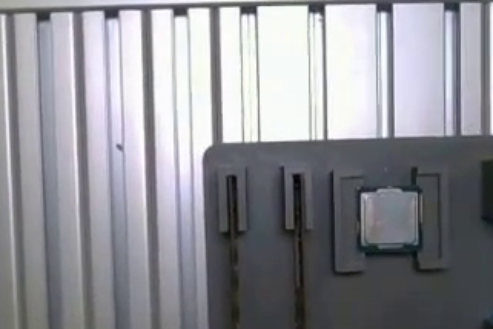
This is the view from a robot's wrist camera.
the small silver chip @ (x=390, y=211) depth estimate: 13 inches
